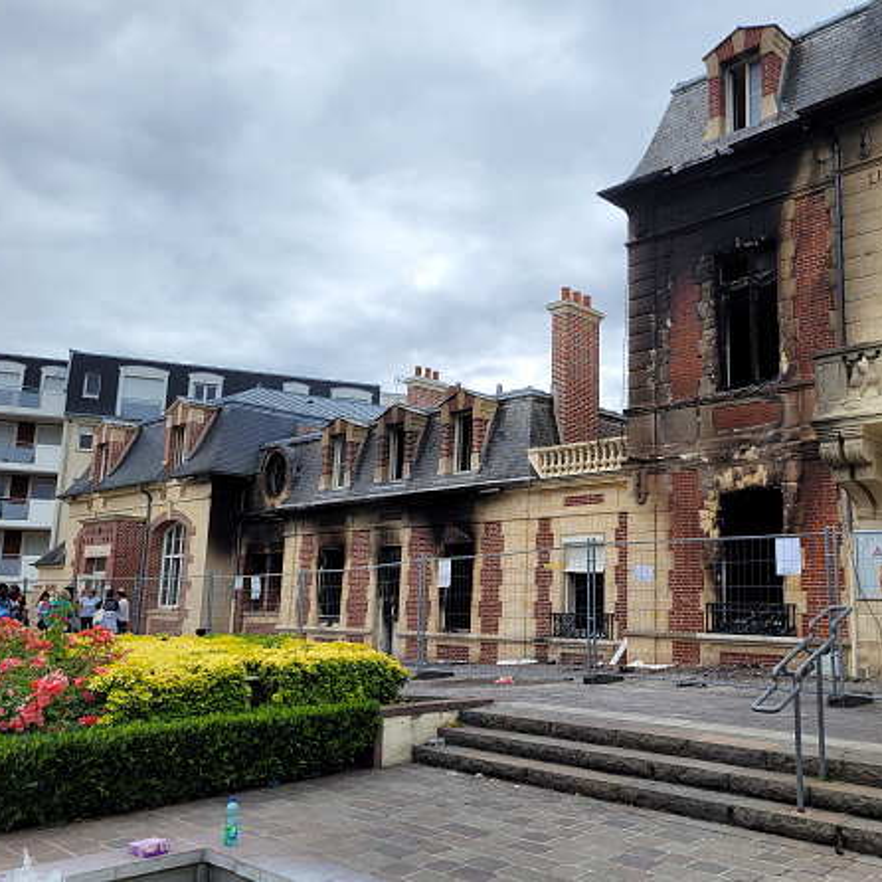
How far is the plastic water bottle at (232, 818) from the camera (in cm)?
586.3
